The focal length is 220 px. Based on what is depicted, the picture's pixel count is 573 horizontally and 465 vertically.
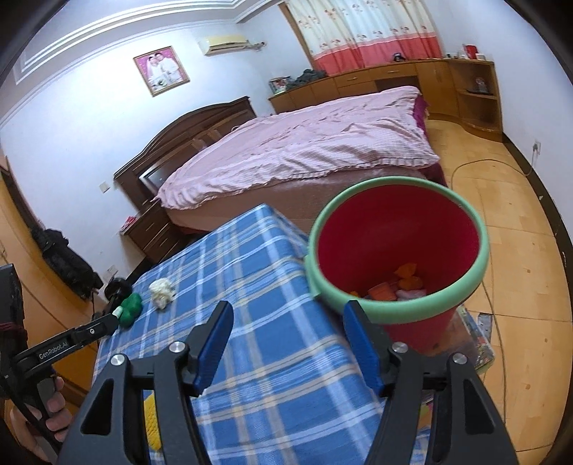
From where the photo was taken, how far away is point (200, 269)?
423mm

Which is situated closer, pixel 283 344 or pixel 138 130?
pixel 283 344

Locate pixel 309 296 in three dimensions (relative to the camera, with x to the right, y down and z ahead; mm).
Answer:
(27, 59, 264)

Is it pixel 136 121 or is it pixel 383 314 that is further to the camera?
pixel 136 121

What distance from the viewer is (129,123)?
5.051 feet

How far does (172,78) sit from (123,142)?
1.006 m

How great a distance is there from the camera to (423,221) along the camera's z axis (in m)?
0.326

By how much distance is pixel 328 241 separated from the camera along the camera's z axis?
0.327m

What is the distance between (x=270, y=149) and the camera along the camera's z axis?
3.983ft

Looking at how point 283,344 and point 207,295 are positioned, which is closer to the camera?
point 283,344

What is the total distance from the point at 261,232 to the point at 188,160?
2106mm

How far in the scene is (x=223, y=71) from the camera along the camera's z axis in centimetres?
224.6

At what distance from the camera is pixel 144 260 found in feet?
6.240

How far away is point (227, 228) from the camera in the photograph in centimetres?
50.4

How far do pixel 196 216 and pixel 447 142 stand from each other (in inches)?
87.68

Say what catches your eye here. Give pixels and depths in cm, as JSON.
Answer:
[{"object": "red bin", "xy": [398, 247], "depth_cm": 39.7}]

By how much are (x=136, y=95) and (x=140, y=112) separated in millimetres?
238

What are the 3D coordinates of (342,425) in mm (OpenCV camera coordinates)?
(47, 152, 140)
